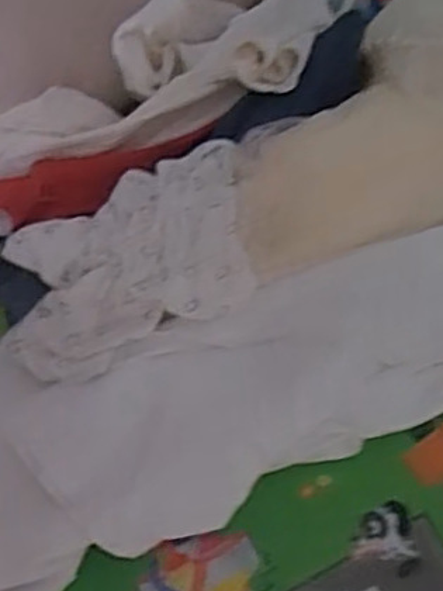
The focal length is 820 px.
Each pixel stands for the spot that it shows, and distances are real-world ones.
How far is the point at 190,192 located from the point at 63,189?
0.383 ft

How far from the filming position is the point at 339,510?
670mm

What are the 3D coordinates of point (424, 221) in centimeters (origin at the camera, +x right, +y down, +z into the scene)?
(17.9, -6.5, 71.4)

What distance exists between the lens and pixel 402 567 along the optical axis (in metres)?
0.647

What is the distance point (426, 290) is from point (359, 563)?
0.230m

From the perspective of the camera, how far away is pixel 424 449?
68.2 cm

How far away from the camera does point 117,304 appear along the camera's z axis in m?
0.693

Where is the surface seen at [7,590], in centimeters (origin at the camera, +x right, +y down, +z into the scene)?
(-15.9, 22.0, 66.3)

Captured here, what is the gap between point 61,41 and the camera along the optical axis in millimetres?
802

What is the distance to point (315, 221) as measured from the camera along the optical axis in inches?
27.43

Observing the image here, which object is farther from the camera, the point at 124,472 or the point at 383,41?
the point at 383,41

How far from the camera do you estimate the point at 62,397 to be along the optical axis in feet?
2.282

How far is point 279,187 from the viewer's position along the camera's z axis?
69.0 cm

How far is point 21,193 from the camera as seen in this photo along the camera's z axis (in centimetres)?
75.7

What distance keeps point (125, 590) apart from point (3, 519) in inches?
4.28

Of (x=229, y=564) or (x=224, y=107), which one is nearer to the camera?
(x=229, y=564)

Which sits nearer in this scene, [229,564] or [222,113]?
[229,564]

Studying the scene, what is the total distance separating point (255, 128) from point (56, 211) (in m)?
0.189

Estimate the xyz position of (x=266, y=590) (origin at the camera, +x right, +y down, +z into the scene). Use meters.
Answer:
(0.036, 0.225, 0.655)

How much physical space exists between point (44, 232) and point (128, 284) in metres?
0.090

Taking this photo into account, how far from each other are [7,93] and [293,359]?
39.4 cm
